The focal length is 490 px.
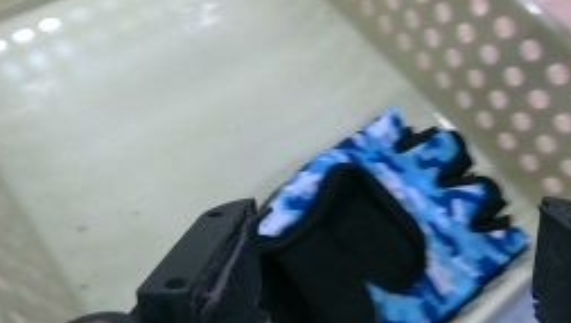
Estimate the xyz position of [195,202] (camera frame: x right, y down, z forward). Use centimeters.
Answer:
(-4.0, 1.9, 23.1)

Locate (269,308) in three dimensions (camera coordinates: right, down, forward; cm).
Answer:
(-0.6, 5.5, 18.4)

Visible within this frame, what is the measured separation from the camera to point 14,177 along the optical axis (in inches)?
9.29

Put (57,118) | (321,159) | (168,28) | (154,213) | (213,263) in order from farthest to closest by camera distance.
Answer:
(168,28) > (57,118) > (154,213) > (321,159) > (213,263)

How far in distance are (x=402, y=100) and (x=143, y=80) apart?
0.443 ft

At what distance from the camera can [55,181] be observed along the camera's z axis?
0.235 m

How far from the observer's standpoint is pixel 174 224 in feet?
0.739

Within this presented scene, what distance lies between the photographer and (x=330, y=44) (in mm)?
283

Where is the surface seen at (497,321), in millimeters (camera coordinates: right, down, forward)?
(57, 43, 123)

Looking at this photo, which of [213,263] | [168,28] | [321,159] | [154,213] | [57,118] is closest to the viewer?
[213,263]

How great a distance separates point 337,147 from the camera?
0.216 meters

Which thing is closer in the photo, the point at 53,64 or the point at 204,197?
the point at 204,197

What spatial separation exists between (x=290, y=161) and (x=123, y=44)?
112mm

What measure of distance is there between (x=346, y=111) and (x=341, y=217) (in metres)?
0.083

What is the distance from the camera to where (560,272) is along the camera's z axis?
0.082 metres

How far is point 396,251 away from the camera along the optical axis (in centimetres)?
19.3

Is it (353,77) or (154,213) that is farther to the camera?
(353,77)

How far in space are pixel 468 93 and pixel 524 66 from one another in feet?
0.125

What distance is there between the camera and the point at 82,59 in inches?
10.70

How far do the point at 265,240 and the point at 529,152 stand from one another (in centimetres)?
13.2

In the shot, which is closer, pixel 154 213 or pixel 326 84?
pixel 154 213

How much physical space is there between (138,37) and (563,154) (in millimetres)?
223

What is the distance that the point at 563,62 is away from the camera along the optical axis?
182mm
